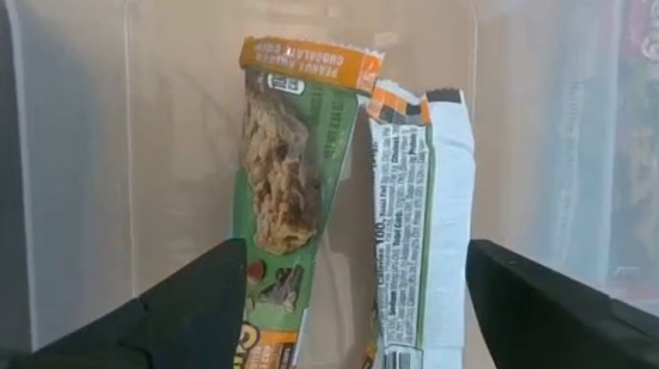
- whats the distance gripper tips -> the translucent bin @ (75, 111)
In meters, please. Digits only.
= 0.104
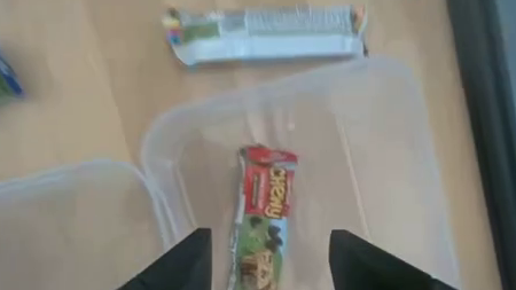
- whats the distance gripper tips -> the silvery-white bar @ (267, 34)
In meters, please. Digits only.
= 0.172
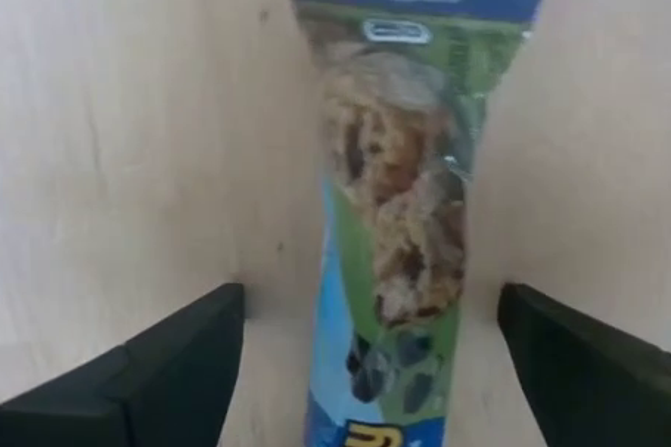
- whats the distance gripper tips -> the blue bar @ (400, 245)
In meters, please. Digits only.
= 0.034
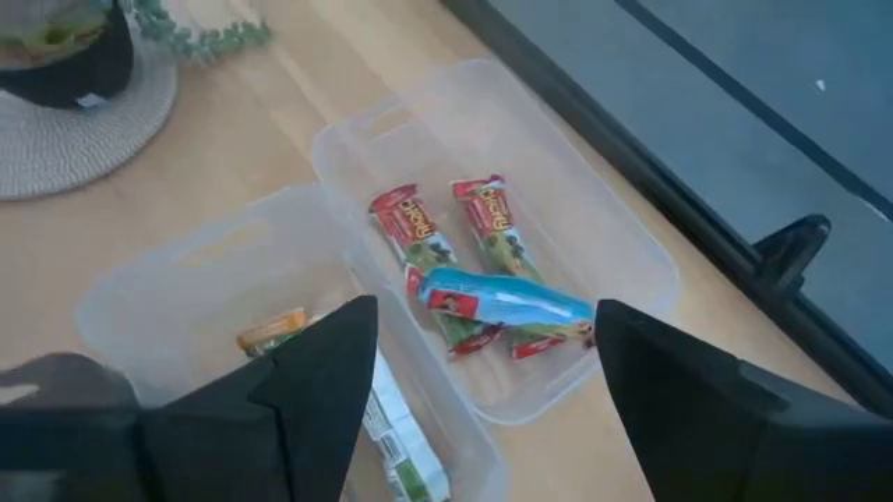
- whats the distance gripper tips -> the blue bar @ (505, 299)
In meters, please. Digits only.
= 0.170
